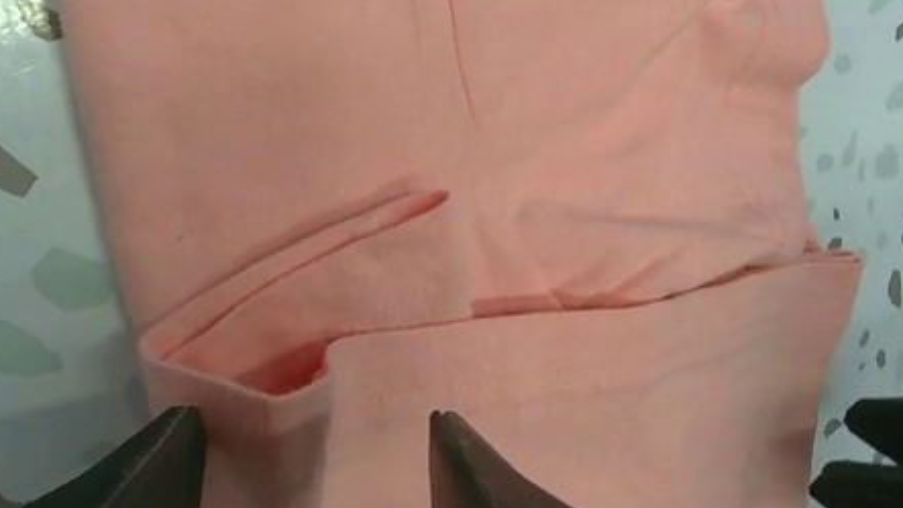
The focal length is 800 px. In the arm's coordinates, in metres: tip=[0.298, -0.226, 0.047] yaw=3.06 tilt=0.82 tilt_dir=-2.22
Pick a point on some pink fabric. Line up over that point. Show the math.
Pink fabric: pixel (437, 72)
Where the gripper would land: (282, 405)
Offset right in the picture ≈ 0.048 m
Offset up in the picture ≈ 0.069 m
Picture right, in the arm's axes = (cos(yaw), sin(yaw)) = (cos(3.06), sin(3.06)) = (-0.997, 0.082)
Picture up, in the arm's axes = (-sin(yaw), cos(yaw)) = (-0.082, -0.997)
Move = offset right · picture right + offset up · picture up = 0.048 · (-0.997, 0.082) + 0.069 · (-0.082, -0.997) = (-0.054, -0.065) m
Goal = tip + move = (0.298, -0.226) + (-0.054, -0.065) = (0.244, -0.291) m
Distance to move = √((-0.054)² + (-0.065)²) = 0.085 m
Already lined up (within 0.02 m)? 0.085 ≥ 0.02, so no
